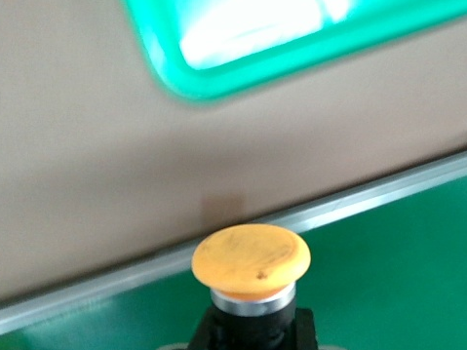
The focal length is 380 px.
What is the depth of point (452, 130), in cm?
27.1
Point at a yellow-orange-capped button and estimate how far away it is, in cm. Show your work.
Location: (248, 261)
Edge pixels: (192, 262), (309, 262)
Apparent size = 309 − 192 = 117 px
Real size ≈ 4.0 cm
Distance from the camera = focal length × real size / apparent size = 380 × 4.0 / 117 = 13.0 cm
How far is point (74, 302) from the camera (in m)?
0.190
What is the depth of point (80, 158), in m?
0.237
